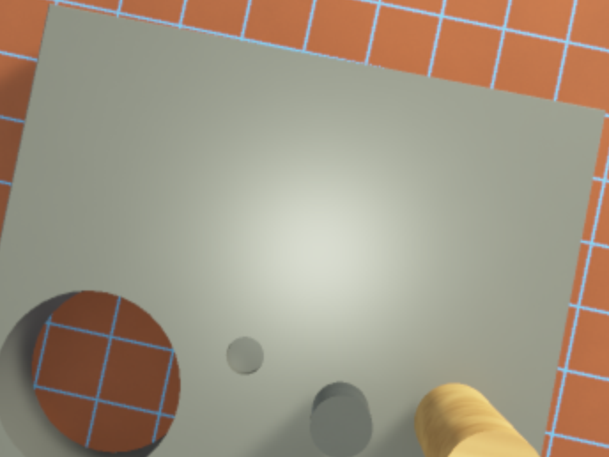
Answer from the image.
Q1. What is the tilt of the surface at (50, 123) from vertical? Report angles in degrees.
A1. 90°

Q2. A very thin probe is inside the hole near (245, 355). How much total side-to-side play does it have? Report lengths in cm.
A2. 1 cm

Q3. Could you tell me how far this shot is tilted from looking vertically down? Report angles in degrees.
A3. 2°

